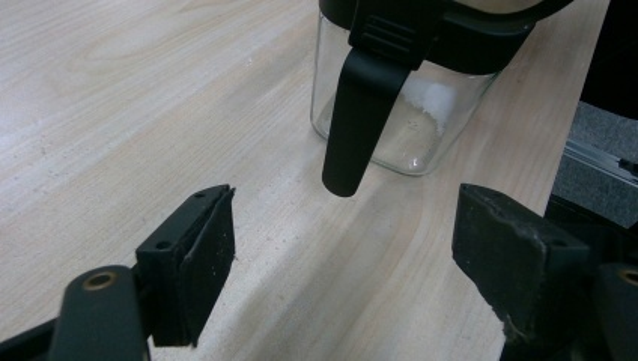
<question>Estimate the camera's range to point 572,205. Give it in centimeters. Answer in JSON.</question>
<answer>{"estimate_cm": 37.6}</answer>
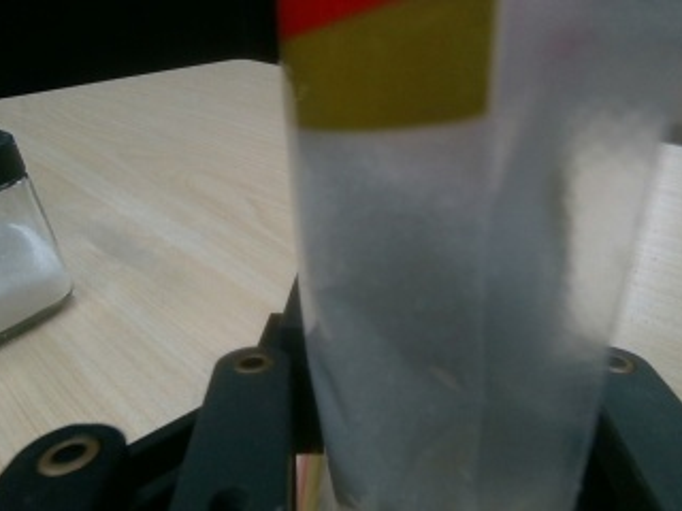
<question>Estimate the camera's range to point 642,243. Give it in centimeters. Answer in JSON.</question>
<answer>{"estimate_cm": 27.2}</answer>
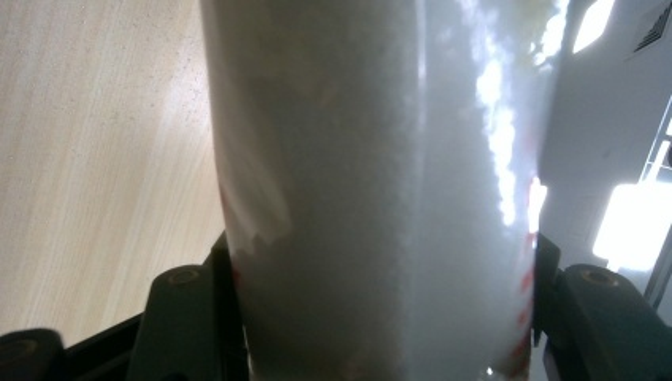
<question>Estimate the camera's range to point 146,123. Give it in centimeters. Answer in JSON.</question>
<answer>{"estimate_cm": 20.9}</answer>
